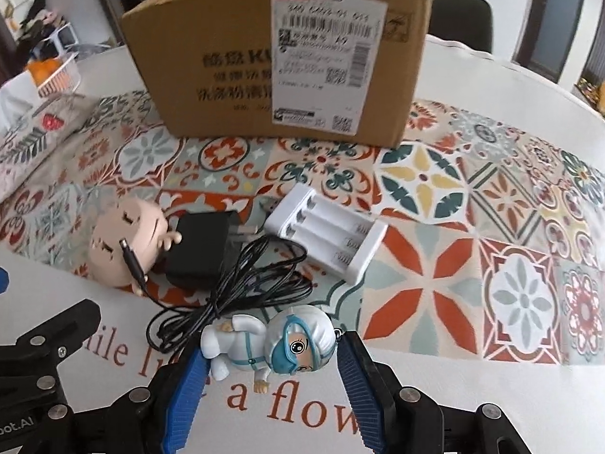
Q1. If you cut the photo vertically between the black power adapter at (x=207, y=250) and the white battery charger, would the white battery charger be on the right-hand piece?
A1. yes

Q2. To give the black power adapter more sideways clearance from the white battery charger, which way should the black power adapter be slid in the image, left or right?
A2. left

